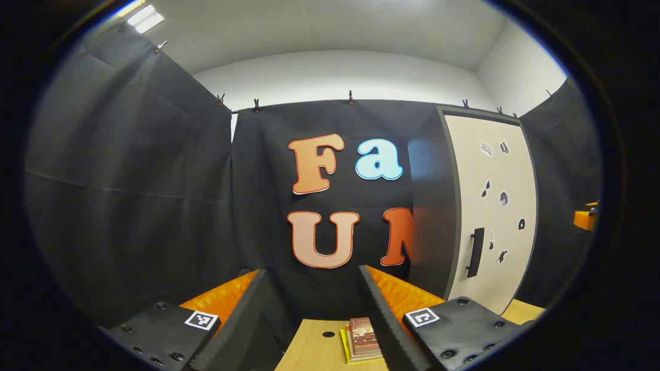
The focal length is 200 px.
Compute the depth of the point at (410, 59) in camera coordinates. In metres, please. About 1.67 m
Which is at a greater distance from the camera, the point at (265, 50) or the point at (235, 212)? The point at (265, 50)
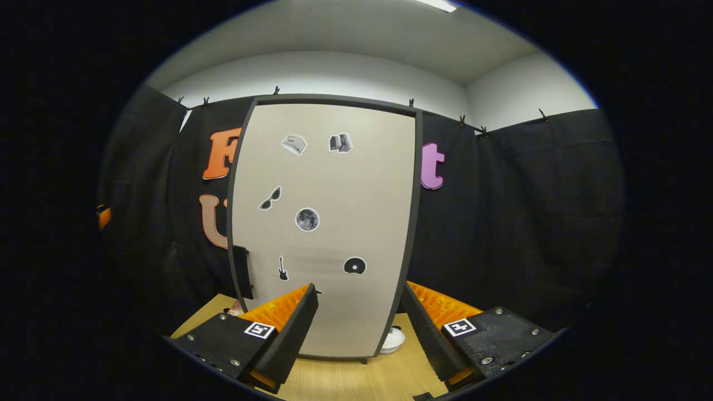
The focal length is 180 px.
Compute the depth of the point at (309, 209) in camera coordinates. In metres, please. About 0.28 m
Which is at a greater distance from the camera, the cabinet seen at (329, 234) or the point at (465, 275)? The point at (465, 275)
